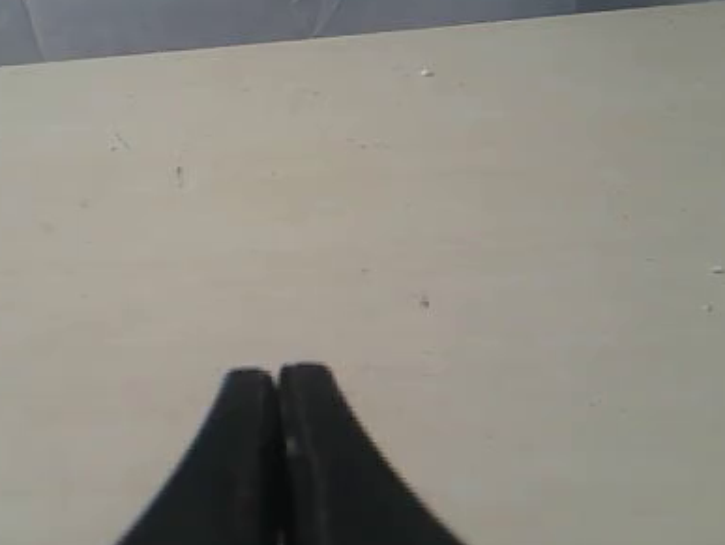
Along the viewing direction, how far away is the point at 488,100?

583 mm

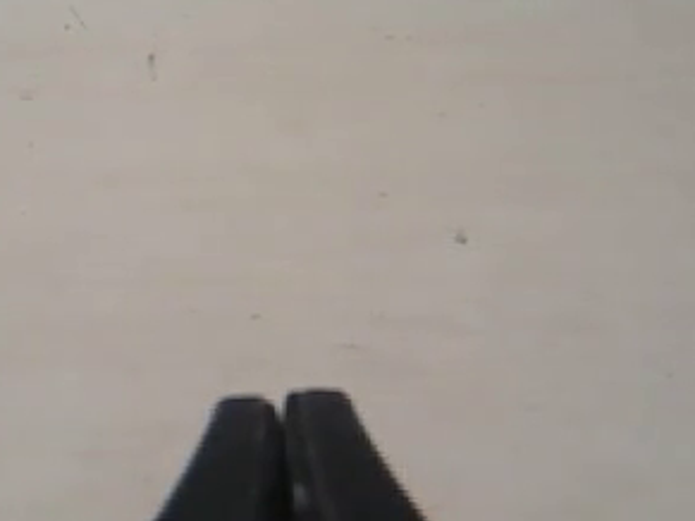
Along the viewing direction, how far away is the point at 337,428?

109 mm

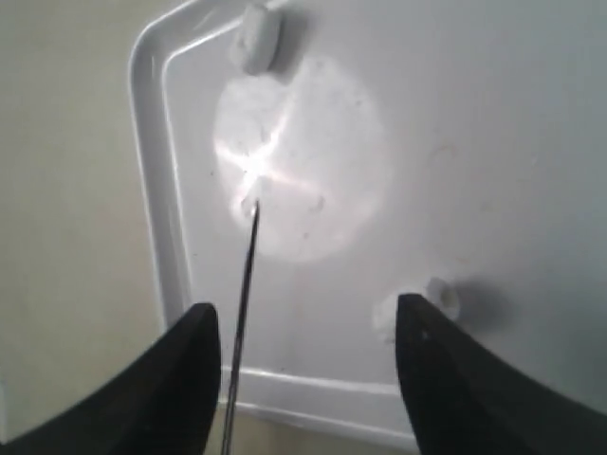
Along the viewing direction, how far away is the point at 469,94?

155 mm

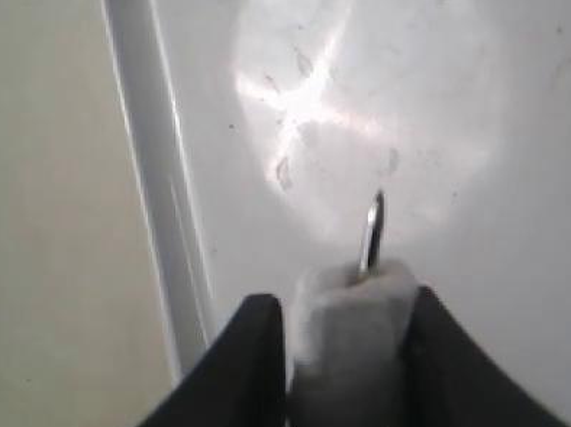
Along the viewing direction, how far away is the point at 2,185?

358 mm

